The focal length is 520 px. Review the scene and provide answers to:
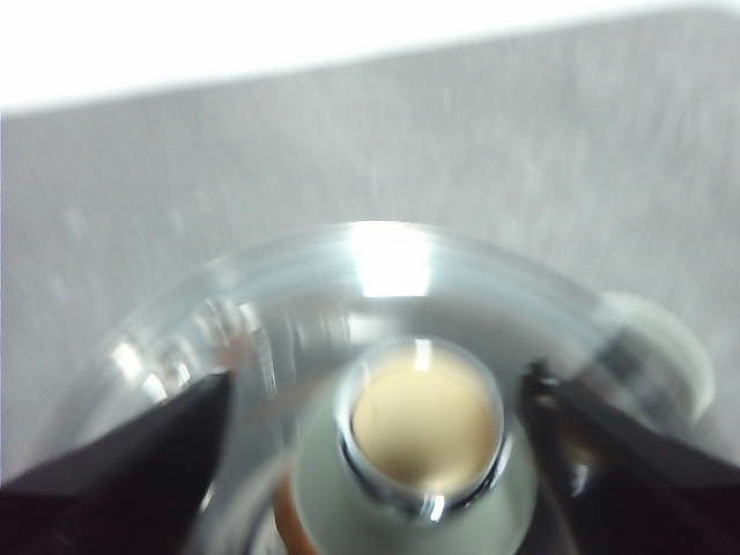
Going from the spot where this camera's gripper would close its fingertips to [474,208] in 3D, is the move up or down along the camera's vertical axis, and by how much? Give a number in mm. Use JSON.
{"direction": "up", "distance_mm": 91}

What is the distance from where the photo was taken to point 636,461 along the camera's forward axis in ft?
0.288

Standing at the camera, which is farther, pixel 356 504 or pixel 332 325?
pixel 332 325

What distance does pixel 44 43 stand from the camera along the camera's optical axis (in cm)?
53.6

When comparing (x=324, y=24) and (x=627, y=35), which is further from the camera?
(x=627, y=35)

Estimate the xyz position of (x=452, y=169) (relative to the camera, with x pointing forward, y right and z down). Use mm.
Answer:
(521, 73, -108)

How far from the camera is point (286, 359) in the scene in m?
0.258

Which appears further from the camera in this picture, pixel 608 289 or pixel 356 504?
pixel 608 289

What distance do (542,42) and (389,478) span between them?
2.373 ft

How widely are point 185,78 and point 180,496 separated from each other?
0.604 meters

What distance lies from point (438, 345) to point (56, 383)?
28.0 centimetres

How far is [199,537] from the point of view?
0.228 meters

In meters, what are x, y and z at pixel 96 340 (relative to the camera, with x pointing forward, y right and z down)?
(0.392, -0.210, 0.046)

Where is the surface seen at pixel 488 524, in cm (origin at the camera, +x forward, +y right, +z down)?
(13.6, 2.8, 6.4)

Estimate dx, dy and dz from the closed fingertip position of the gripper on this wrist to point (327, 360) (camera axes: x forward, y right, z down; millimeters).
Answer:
(126, -25, 14)

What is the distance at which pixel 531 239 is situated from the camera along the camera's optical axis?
460mm

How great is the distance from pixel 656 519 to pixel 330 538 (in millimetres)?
81

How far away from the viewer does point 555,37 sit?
725 millimetres

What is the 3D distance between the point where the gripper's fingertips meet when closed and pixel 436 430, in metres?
0.021

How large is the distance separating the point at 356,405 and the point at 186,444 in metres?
0.049

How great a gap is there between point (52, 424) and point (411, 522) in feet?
1.021

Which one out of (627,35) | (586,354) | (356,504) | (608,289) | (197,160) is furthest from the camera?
(627,35)

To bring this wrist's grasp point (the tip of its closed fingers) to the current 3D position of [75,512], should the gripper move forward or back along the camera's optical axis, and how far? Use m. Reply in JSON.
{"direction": "back", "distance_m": 0.057}

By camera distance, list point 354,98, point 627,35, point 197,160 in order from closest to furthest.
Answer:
point 197,160, point 354,98, point 627,35

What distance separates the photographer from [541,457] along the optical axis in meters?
0.126

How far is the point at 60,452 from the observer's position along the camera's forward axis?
13.08 inches

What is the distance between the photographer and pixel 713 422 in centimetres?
35.5
